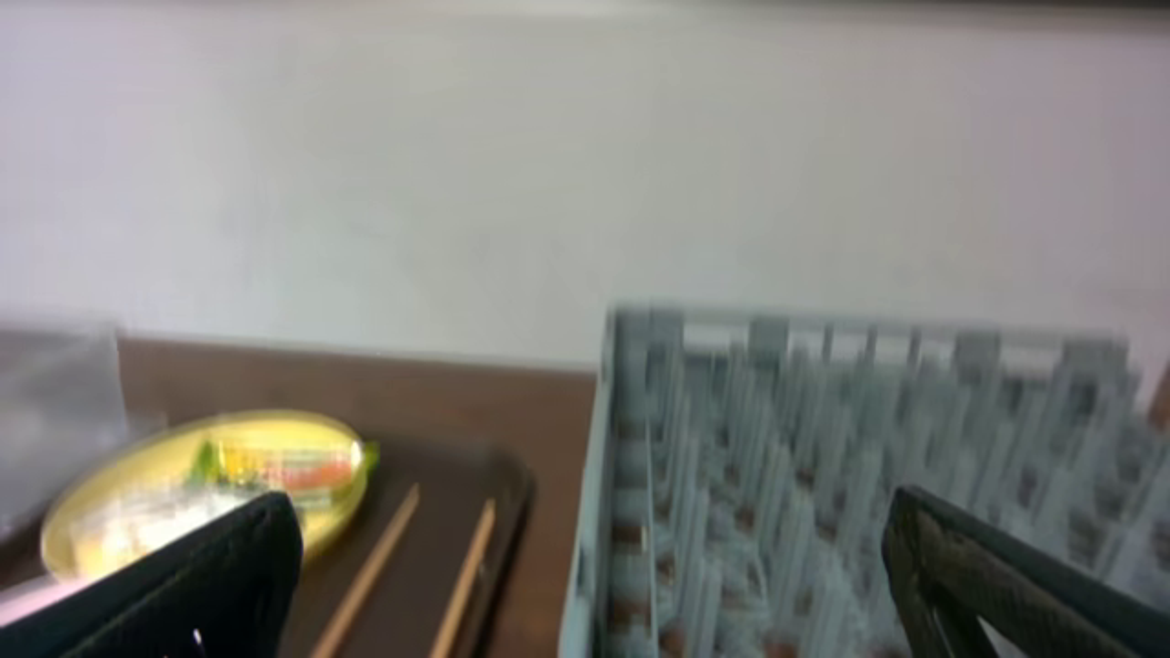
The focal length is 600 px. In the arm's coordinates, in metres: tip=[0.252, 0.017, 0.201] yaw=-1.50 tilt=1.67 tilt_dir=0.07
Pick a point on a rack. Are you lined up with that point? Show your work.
Rack: at (825, 477)
Spot straight below the gripper: below the image
Offset right in the image ≈ 0.182 m
Offset up in the image ≈ 0.298 m
Image right, in the arm's axes = (cos(yaw), sin(yaw)) = (cos(-1.50), sin(-1.50)) = (0.071, -0.997)
Image up, in the arm's axes = (-sin(yaw), cos(yaw)) = (0.997, 0.071)
Move = offset right * image right + offset up * image up = 0.182 * (0.071, -0.997) + 0.298 * (0.997, 0.071) = (0.310, -0.160) m
New position = tip + move = (0.252, 0.017) + (0.310, -0.160) = (0.562, -0.143) m
Length of the move = sqrt(0.310^2 + (-0.160)^2) = 0.349 m
Lined up (within 0.02 m)? 0.349 >= 0.02, so no
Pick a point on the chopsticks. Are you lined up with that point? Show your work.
Chopsticks: at (373, 567)
Spot straight below the gripper: below the image
Offset right in the image ≈ -0.124 m
Offset up in the image ≈ 0.214 m
Image right, in the arm's axes = (cos(yaw), sin(yaw)) = (cos(-1.50), sin(-1.50)) = (0.071, -0.997)
Image up, in the arm's axes = (-sin(yaw), cos(yaw)) = (0.997, 0.071)
Move = offset right * image right + offset up * image up = -0.124 * (0.071, -0.997) + 0.214 * (0.997, 0.071) = (0.205, 0.139) m
New position = tip + move = (0.252, 0.017) + (0.205, 0.139) = (0.457, 0.156) m
Length of the move = sqrt(0.205^2 + 0.139^2) = 0.248 m
Lined up (within 0.02 m)? 0.248 >= 0.02, so no
